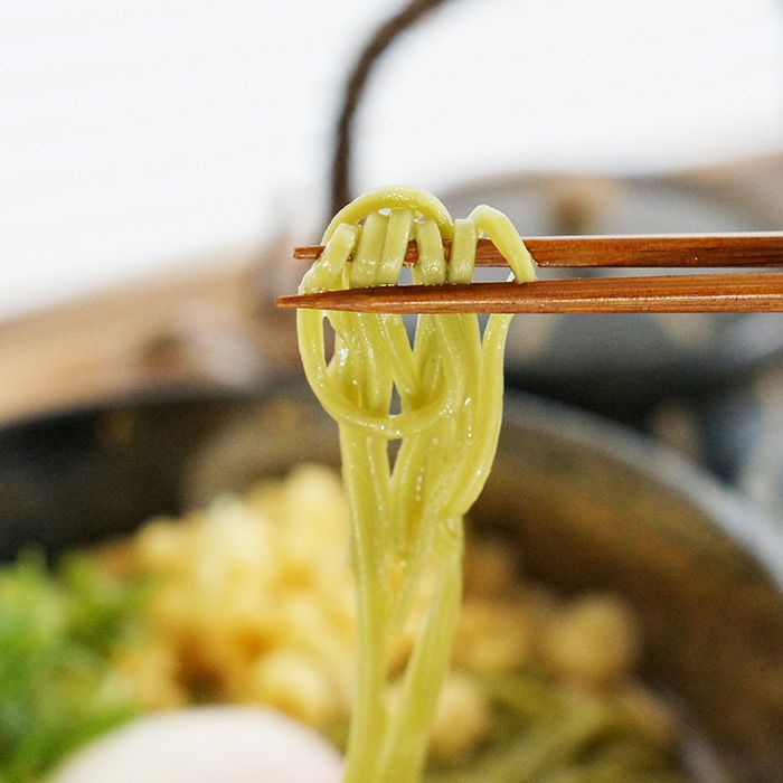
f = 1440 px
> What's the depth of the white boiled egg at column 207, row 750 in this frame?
10.8 inches
